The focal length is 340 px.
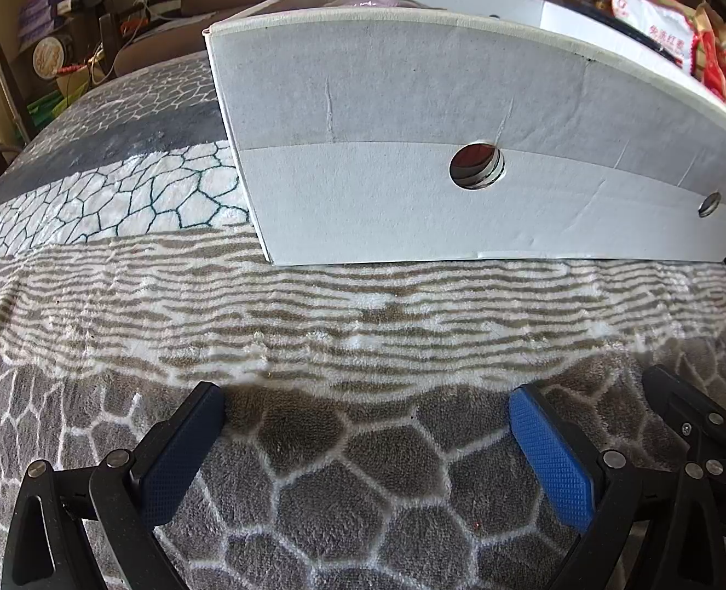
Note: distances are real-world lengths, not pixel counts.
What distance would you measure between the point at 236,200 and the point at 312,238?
70mm

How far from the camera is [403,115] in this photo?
0.290 feet

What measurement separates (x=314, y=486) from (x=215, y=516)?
1.39 inches

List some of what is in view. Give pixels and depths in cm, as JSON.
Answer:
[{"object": "patterned blanket", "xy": [314, 310], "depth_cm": 13.0}]

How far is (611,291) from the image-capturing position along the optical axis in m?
0.134

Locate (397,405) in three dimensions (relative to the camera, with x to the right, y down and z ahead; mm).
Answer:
(11, 37, 108)

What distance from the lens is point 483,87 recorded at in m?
0.079

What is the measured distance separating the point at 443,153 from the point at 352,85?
3.7 centimetres

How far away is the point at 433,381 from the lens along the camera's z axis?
0.370ft

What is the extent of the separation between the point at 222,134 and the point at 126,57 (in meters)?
1.068

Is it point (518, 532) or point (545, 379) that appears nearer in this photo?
point (518, 532)

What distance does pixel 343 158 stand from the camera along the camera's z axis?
0.101m

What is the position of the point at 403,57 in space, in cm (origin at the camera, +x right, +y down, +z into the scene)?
(1.1, -6.3, 7.3)

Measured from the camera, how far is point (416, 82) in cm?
7.9

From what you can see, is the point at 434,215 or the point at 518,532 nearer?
the point at 518,532

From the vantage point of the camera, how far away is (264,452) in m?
0.098

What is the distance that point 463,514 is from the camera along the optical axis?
86 millimetres
